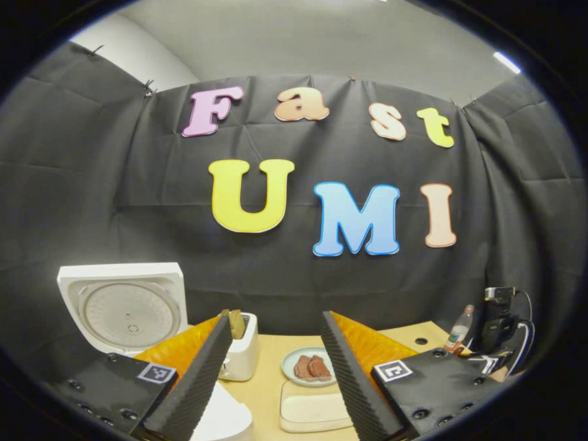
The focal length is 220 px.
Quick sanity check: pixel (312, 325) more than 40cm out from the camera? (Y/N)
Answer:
Y
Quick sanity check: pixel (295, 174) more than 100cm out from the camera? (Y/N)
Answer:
N
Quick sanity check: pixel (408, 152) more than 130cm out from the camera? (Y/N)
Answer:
N
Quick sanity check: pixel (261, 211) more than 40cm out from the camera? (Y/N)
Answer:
Y
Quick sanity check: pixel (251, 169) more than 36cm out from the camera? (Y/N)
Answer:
Y
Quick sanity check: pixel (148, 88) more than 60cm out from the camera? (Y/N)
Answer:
Y
